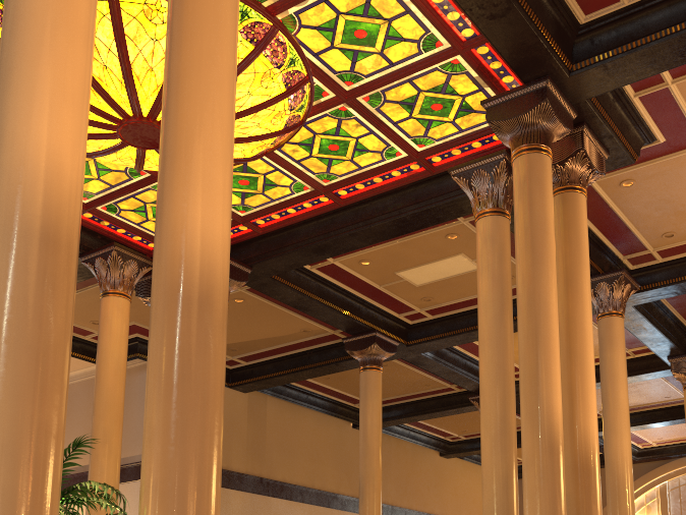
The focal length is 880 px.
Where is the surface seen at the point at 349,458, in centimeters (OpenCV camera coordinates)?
(16, 434, 1909)

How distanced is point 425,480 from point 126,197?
1301 cm

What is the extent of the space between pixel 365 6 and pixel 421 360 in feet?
27.1

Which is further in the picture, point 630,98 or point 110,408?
point 110,408

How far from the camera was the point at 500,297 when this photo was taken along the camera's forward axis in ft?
28.8

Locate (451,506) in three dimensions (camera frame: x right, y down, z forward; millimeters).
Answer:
(2836, 6322, 22063)

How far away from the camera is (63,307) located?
3.50 m

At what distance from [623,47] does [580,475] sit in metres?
3.64

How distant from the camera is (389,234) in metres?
10.9

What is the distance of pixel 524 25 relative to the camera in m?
7.54

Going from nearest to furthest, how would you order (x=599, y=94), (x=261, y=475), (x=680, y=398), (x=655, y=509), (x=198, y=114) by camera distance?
(x=198, y=114) < (x=599, y=94) < (x=261, y=475) < (x=680, y=398) < (x=655, y=509)

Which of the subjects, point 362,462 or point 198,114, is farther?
point 362,462

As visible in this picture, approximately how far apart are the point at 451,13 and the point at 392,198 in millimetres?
2967

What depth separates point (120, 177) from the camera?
10393 mm

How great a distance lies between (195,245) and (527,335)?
13.0 feet

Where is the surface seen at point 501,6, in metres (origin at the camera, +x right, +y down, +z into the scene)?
(1.21, -1.89, 7.36)

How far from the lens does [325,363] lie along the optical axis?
1543 cm

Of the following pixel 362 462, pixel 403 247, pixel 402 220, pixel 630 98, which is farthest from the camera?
pixel 362 462

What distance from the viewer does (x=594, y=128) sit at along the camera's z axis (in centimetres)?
879

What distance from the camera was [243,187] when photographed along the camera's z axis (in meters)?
10.5

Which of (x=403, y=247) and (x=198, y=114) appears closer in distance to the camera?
(x=198, y=114)

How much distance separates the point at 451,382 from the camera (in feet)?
53.4

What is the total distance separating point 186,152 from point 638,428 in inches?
685
